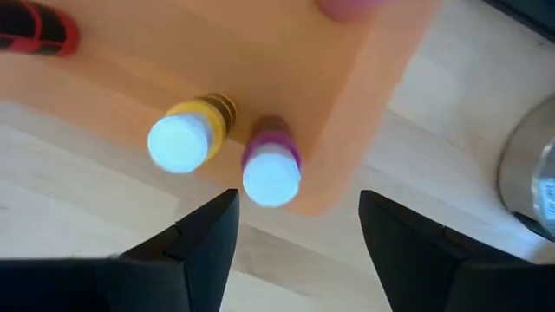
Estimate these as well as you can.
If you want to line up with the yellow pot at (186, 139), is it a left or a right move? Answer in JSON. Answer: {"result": "left"}
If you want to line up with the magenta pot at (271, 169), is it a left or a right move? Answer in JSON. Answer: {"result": "left"}
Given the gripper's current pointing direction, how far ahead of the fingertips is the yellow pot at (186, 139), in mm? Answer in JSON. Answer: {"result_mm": 25}
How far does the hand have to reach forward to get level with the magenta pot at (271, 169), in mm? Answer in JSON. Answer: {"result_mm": 23}
